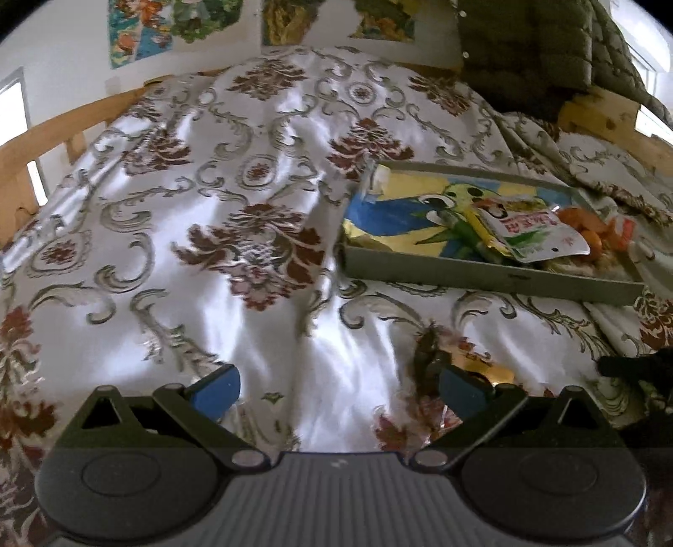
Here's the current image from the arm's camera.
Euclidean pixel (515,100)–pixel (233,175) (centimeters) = 73.6
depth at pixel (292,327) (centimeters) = 22.5
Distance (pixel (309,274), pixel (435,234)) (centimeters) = 16.3
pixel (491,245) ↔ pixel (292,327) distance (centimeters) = 19.9
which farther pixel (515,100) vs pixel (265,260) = pixel (515,100)
